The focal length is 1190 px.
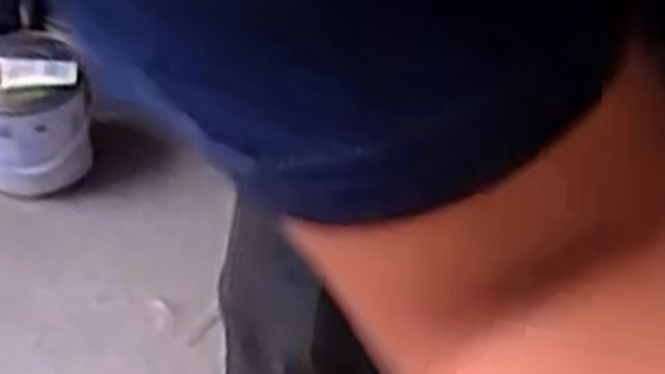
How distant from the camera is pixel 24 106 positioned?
152.3 cm

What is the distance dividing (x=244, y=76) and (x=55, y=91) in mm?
1309

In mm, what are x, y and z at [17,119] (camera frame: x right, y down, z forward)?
(-387, -84, 1510)

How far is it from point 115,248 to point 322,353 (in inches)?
37.17

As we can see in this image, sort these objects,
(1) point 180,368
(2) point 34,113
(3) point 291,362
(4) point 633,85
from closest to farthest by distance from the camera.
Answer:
(4) point 633,85
(3) point 291,362
(1) point 180,368
(2) point 34,113

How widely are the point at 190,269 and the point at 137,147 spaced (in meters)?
0.206

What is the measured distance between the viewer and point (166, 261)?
1481 millimetres

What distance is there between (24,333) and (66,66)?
1.127 feet

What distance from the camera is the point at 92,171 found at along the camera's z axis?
157.0 centimetres

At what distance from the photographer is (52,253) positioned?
1.536 meters

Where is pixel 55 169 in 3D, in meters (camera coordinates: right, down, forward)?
(-0.349, -0.023, 1.551)

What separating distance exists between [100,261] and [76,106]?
0.772 ft

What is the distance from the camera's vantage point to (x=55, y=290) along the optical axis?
1.426 m

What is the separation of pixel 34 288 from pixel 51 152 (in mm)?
178

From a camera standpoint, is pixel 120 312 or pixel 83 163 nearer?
pixel 120 312

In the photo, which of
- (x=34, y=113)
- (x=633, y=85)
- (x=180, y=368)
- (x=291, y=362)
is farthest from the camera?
(x=34, y=113)

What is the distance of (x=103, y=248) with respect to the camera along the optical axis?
57.18 inches

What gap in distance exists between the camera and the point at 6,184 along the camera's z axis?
4.985 feet

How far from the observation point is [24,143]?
1505 mm

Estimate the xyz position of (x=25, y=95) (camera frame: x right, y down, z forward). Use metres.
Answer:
(-0.381, -0.115, 1.528)

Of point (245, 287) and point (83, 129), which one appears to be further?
point (83, 129)

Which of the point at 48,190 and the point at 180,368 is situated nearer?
the point at 180,368

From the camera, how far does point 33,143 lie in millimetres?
1515
